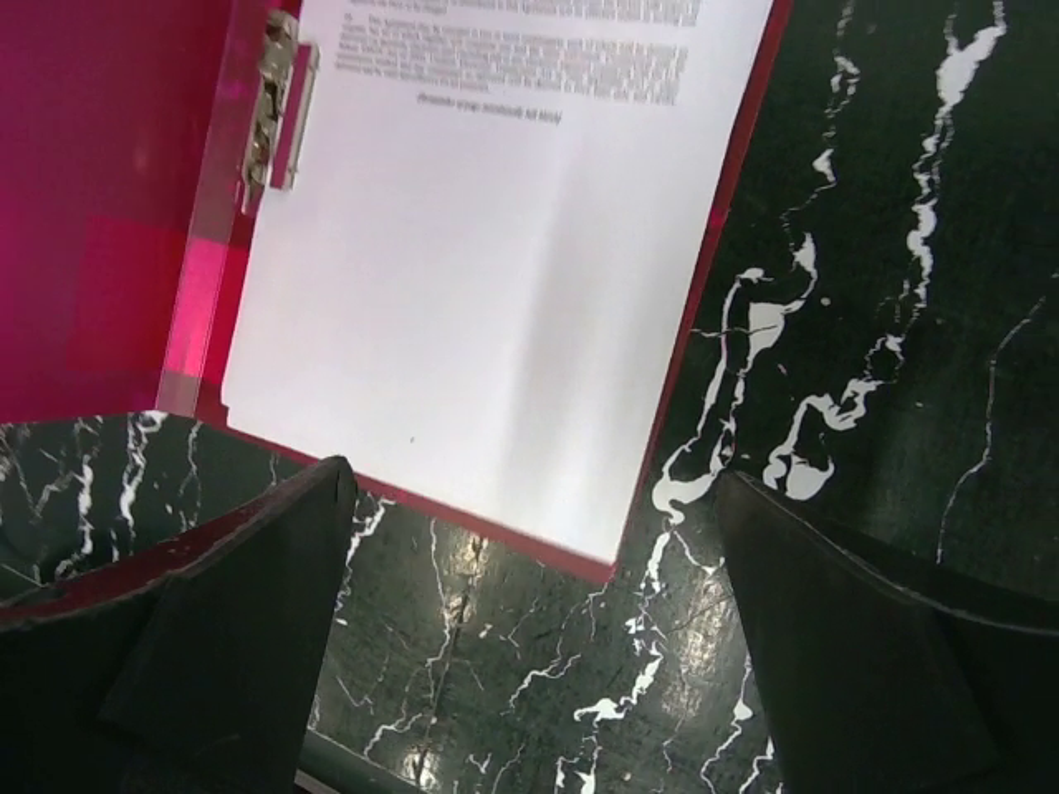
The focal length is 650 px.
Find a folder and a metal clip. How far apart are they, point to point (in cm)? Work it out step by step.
Folder: at (174, 139), depth ≈ 29.1 cm
Metal clip: at (288, 65), depth ≈ 30.9 cm
Gap across the image ≈ 6.2 cm
Depth gap = 30.9 − 29.1 = 1.8 cm
Total distance = √(gap across the image² + depth gap²) = √(6.2² + 1.8²) = 6.5 cm
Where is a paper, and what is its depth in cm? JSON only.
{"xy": [472, 268], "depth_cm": 28.7}
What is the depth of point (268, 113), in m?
0.313
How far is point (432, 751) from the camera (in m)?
0.309
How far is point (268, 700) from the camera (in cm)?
10.4
